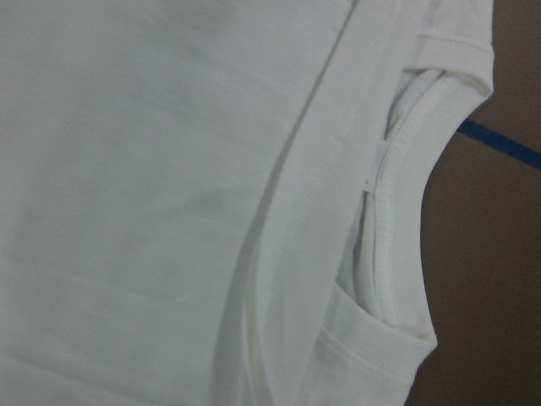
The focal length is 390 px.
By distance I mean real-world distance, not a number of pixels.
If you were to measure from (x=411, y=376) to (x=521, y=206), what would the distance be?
0.117 meters

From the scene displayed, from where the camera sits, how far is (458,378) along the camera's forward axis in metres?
0.207

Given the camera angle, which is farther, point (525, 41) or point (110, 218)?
point (525, 41)

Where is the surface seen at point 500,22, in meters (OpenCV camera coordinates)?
(0.141, -0.111, 0.240)

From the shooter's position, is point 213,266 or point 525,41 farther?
point 525,41

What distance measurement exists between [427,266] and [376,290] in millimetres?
33

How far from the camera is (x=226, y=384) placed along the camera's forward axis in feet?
0.596

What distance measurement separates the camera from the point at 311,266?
0.194m

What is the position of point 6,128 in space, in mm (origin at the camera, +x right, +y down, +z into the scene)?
(-120, -33, 177)

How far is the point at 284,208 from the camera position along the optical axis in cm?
19.5

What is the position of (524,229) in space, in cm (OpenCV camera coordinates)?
(14.6, 1.6, 22.5)

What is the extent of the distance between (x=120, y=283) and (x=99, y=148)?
0.064m

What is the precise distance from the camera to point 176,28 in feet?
0.645

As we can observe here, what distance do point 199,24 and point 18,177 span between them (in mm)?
113

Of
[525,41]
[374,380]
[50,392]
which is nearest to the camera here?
[50,392]

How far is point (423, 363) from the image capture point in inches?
8.05

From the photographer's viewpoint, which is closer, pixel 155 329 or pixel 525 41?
pixel 155 329

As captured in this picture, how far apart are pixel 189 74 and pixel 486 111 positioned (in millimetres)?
171

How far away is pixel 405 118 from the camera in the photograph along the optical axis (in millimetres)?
215

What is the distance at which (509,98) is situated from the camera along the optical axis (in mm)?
234

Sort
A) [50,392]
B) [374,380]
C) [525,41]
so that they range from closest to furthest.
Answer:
[50,392] < [374,380] < [525,41]

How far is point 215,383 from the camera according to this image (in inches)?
7.11

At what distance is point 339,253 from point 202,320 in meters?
0.074
